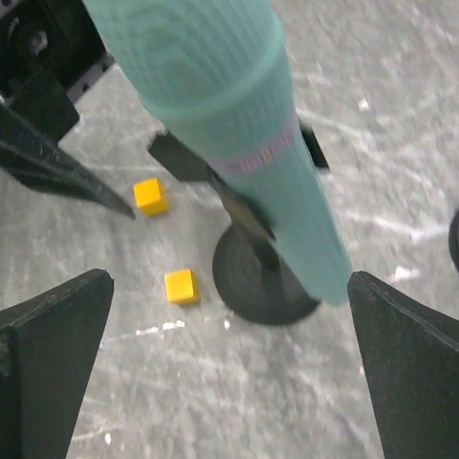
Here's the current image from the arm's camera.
Does the teal-green microphone at <197, 50> lie closer than 0.1m to the tips of the claw? Answer yes or no.
Yes.
